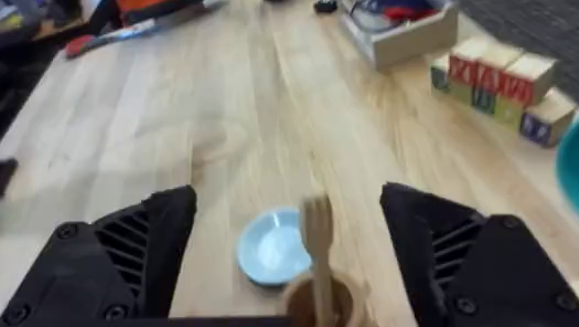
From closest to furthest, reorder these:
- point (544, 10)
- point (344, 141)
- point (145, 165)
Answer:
point (344, 141), point (145, 165), point (544, 10)

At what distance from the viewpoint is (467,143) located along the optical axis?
40.1 cm

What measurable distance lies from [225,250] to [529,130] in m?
0.307

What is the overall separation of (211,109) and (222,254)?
0.257m

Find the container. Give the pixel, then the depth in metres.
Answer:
[329, 324], 0.266 metres

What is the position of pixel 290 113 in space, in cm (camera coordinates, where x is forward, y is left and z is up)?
(51.8, -0.1, 6.4)

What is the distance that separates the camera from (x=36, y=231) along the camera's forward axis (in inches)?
19.16

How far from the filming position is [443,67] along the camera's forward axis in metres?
0.447

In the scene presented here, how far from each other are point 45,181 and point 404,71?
50.9cm

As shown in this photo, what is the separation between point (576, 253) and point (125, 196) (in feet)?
1.484

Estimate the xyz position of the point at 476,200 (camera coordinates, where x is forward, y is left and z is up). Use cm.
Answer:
(35.1, -16.2, -3.2)

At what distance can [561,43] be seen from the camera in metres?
1.838

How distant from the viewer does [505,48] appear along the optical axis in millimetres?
392

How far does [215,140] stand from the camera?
20.46 inches

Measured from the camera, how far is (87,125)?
64.6cm

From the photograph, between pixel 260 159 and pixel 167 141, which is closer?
pixel 260 159

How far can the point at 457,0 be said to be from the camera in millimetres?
495

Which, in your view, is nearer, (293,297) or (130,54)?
(293,297)
